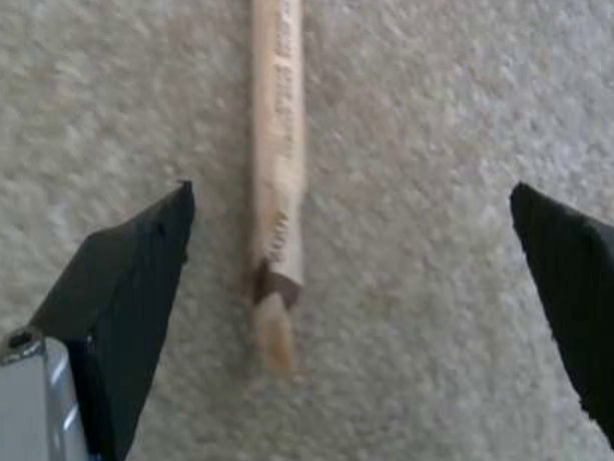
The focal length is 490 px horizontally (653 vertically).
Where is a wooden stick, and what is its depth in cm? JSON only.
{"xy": [277, 107], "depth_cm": 13.5}
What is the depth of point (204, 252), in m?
0.13
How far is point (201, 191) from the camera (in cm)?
13.4
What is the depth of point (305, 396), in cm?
12.5
